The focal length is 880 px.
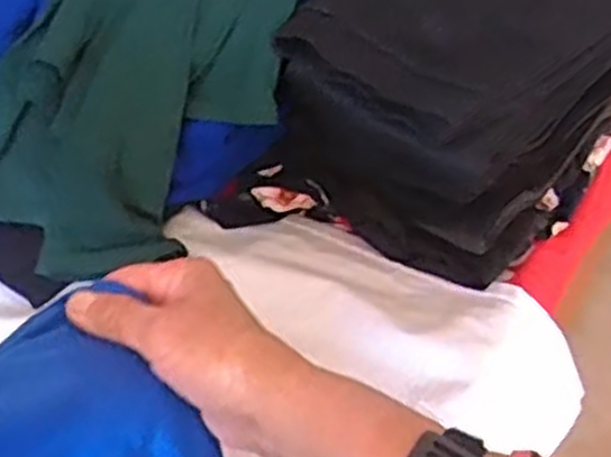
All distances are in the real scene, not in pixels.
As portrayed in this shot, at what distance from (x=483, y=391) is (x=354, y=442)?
248 millimetres

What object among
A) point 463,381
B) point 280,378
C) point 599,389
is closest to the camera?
point 280,378

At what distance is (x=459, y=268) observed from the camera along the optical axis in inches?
27.33

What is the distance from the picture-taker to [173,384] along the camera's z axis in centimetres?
42.6

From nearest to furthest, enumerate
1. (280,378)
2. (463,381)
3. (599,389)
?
(280,378) < (463,381) < (599,389)

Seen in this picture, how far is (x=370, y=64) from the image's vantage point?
0.65 m

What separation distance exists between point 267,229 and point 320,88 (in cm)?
13.6

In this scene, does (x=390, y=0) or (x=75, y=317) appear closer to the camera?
(x=75, y=317)

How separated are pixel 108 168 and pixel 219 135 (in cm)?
8.7

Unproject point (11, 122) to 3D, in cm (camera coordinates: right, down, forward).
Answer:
(-21.4, -7.8, 66.3)

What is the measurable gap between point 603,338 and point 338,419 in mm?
751

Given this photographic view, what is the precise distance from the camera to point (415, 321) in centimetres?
65.3

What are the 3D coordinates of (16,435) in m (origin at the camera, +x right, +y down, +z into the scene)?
(-0.123, 0.088, 0.400)

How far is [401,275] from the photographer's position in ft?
2.33

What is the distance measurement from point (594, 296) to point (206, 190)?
58.0 centimetres

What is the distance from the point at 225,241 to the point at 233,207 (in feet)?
0.14

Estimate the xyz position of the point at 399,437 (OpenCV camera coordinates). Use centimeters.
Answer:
(4.2, 9.2, 39.7)

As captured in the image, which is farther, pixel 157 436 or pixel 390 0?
pixel 390 0

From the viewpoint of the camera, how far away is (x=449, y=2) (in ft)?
2.17

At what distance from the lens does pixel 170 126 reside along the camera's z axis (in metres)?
0.69

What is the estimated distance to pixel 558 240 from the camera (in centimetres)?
72.1

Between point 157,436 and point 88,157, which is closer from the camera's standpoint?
point 157,436

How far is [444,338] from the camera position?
24.97 inches
